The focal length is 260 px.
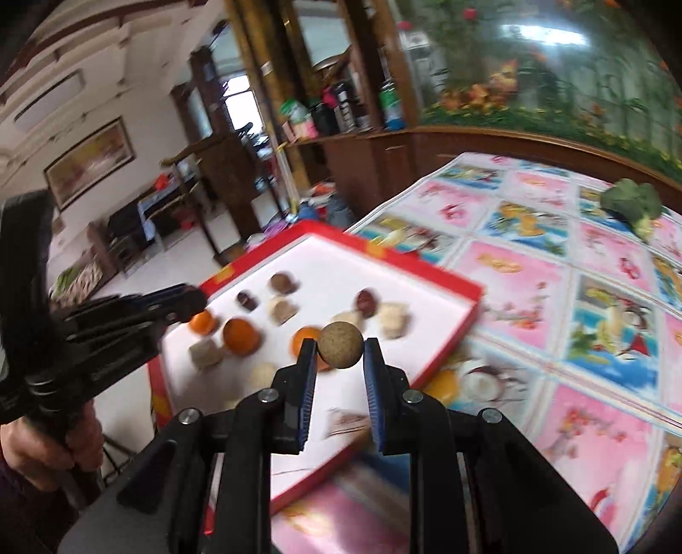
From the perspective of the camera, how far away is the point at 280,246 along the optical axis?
351mm

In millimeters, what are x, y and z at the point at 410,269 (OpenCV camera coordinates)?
(69, -11, 245)

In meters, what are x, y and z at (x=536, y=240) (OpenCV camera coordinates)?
(0.257, -0.053, 0.265)

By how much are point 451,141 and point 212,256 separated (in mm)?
2264

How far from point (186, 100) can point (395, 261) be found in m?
5.056

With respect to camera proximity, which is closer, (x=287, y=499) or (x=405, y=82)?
(x=287, y=499)

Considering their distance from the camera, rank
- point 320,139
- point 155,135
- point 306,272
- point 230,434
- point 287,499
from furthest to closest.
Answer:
point 155,135 > point 320,139 > point 306,272 > point 287,499 > point 230,434

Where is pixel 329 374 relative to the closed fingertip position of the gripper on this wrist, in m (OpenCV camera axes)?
(-0.008, 0.034, 0.061)

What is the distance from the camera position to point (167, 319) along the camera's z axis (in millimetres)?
138

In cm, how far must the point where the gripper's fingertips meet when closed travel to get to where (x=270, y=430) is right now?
6.7

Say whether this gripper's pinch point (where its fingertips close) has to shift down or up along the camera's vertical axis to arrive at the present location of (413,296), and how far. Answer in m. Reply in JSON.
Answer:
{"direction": "up", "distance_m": 0.022}

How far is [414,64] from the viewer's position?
40.43 inches

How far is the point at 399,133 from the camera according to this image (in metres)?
1.263

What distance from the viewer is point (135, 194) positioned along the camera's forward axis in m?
3.328

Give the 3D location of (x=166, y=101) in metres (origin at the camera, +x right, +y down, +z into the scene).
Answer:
(-3.049, -3.179, 3.060)

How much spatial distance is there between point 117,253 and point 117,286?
1.734ft

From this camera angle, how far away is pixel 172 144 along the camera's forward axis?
11.490 feet

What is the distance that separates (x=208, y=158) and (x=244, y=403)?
3.803ft

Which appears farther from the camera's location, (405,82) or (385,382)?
(405,82)

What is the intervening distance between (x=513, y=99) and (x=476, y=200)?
3.400 ft

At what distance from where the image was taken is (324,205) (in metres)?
1.754

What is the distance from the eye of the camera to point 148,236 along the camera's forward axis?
2855 millimetres

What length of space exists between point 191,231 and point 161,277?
1.150 m

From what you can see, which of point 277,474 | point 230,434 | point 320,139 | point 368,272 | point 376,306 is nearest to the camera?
point 230,434

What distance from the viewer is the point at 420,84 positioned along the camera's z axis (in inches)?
43.40

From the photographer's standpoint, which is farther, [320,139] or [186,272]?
[186,272]

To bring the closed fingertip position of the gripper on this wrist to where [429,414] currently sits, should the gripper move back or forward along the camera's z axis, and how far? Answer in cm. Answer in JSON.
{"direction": "back", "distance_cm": 6.1}
